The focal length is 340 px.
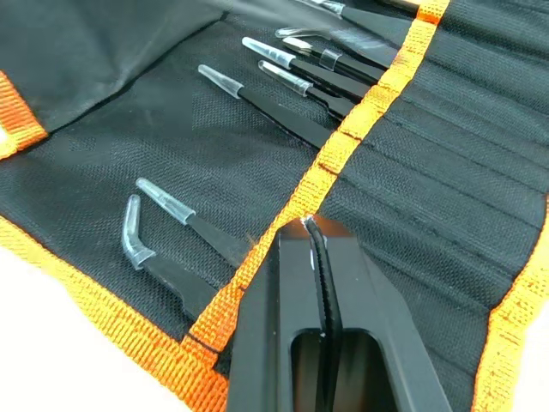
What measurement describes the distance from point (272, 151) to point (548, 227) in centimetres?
9.0

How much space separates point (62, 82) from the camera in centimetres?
12.7

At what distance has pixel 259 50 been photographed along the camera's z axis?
0.139 metres

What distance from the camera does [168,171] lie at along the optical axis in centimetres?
11.3

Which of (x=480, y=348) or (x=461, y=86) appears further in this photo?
(x=461, y=86)

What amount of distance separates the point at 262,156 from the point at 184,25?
7.1cm

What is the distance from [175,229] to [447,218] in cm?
8.3

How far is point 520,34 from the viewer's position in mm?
126

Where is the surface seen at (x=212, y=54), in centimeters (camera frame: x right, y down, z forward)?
(-2.6, -6.2, 13.9)

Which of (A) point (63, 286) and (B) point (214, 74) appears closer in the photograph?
(A) point (63, 286)

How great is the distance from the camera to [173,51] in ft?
0.456

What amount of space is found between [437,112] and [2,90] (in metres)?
0.158

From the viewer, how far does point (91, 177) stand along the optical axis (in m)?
0.111

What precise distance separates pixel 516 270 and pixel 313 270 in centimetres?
6.2

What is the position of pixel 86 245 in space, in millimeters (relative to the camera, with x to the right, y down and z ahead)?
(-57, 12, 100)

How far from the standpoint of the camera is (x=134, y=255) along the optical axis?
9.8 centimetres

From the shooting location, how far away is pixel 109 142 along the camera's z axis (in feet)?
0.383

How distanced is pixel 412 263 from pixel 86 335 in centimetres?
9.1

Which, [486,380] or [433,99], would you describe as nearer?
[486,380]

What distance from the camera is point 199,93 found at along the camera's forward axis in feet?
0.425

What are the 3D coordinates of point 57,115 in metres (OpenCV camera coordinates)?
(-0.081, -0.033, 0.123)
